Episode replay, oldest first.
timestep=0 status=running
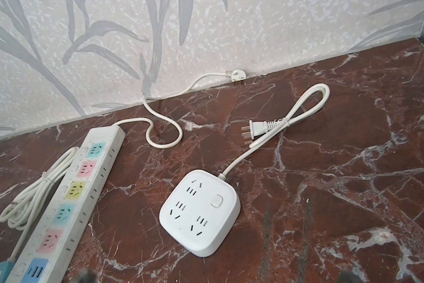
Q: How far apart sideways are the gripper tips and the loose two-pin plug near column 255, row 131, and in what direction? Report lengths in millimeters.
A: right 77
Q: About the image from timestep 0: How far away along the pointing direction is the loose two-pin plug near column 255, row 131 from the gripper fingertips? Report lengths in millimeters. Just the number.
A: 312
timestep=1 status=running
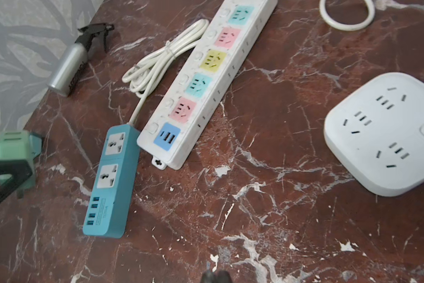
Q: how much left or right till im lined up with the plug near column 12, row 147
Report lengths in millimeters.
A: left 185
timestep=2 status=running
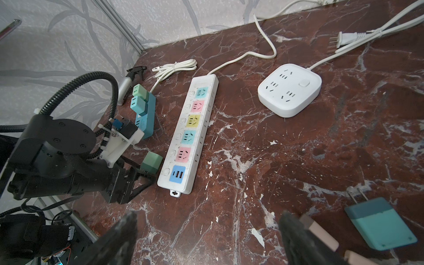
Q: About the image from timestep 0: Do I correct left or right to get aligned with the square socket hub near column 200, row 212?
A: left
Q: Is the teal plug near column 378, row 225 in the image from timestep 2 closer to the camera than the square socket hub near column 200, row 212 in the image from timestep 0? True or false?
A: true
